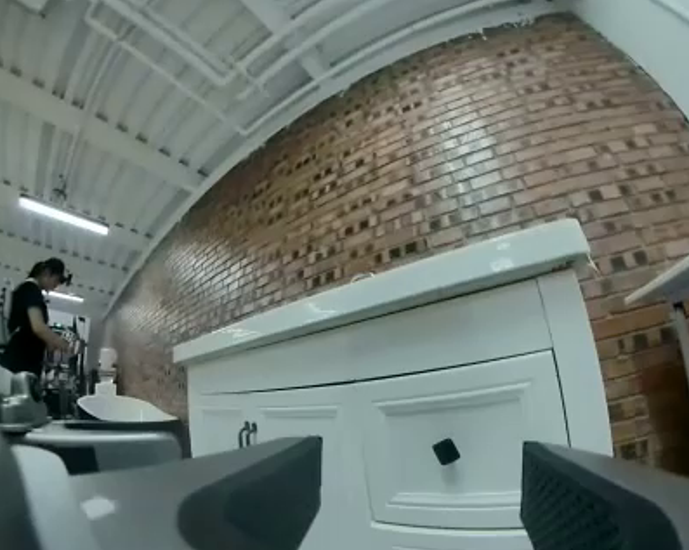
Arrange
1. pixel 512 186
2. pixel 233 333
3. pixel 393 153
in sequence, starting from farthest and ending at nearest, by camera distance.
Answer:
pixel 393 153 > pixel 512 186 > pixel 233 333

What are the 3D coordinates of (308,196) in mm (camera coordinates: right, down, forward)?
(-200, -415, 1431)

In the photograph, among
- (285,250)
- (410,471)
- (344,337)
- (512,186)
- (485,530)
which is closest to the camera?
(485,530)

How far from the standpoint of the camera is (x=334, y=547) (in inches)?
12.44

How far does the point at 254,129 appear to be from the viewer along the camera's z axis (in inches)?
79.66

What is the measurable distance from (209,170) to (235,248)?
1.211 m

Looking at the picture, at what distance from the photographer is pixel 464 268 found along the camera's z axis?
0.967 feet

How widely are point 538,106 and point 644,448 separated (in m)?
1.227

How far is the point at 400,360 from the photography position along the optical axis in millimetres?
350

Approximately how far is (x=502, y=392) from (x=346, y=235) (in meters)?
0.980

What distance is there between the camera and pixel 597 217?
54.9 cm

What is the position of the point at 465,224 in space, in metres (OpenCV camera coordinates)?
(0.401, -0.181, 0.822)

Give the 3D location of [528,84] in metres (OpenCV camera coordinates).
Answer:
(0.700, -0.847, 0.818)

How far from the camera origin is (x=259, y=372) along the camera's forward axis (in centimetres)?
53.4

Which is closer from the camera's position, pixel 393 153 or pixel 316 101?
pixel 393 153

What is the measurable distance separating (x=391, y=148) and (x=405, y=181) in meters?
0.230

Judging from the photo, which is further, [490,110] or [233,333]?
[490,110]

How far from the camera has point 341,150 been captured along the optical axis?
1.391m

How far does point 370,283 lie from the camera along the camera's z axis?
373 millimetres

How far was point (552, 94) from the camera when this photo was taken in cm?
73.8

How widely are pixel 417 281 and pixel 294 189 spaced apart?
1.367 metres

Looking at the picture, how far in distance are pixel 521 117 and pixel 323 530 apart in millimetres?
1361
